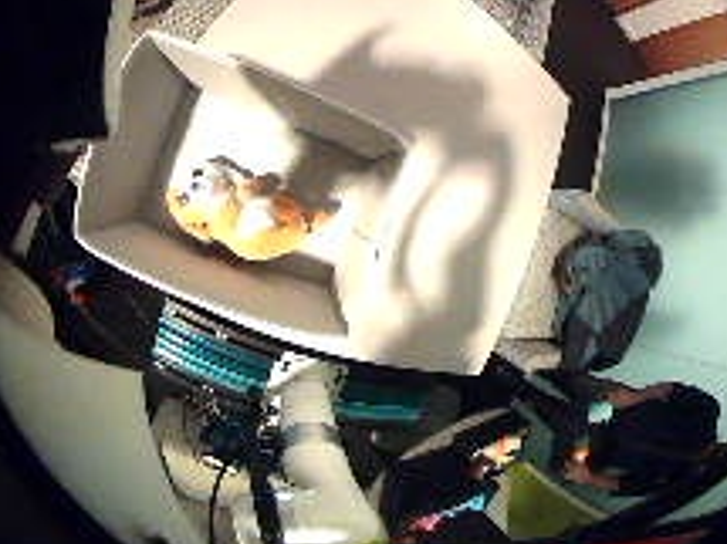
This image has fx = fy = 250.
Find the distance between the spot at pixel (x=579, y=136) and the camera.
Roughly 1471 millimeters.

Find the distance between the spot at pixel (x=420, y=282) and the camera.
Roughly 477 millimeters.

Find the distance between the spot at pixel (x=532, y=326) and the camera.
Roughly 1075 millimeters.

